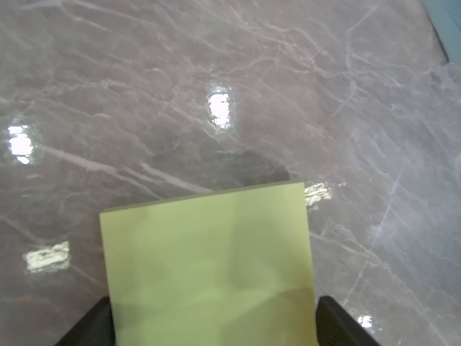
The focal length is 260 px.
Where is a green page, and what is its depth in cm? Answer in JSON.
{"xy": [209, 262], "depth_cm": 9.2}
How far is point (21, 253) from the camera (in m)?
0.090
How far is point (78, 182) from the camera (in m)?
0.093
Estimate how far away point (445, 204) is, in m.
0.131
